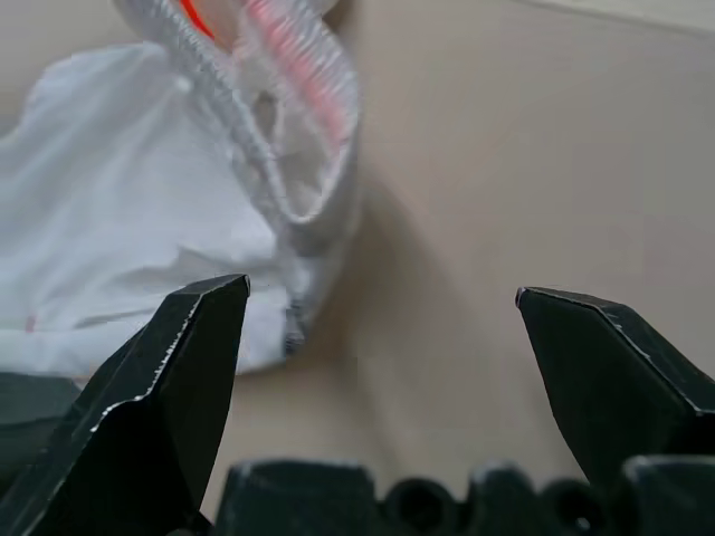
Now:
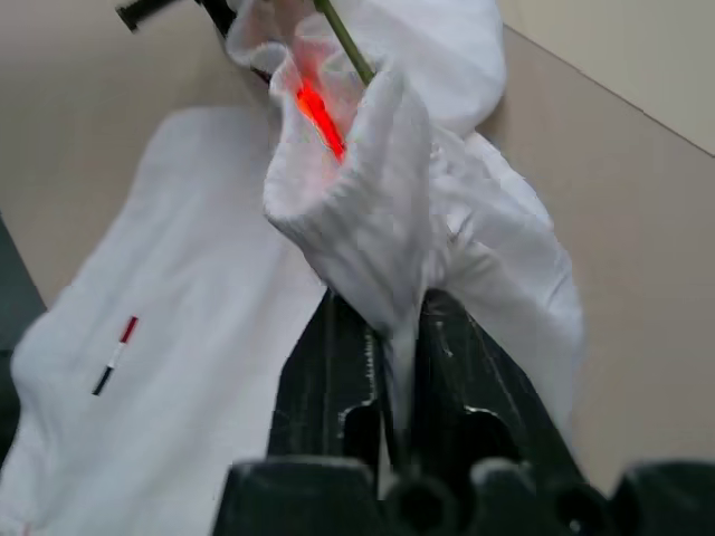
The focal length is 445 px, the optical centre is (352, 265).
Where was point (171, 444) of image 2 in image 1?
hidden
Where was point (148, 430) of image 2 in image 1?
hidden
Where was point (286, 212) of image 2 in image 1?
moved
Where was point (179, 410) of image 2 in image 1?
hidden
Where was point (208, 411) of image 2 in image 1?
hidden
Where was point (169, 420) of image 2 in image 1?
hidden
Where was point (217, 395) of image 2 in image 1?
hidden
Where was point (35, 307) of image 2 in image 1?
out of view
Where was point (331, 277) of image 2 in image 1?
moved
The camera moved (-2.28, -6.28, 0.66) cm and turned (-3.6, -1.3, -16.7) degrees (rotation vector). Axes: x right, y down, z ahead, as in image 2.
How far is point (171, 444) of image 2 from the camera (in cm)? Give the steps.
Match in image 1: hidden, so can't triangulate
Depth by eye ~ 18.5 cm
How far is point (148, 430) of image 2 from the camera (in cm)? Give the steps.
Match in image 1: hidden, so can't triangulate
Depth by eye ~ 18.8 cm
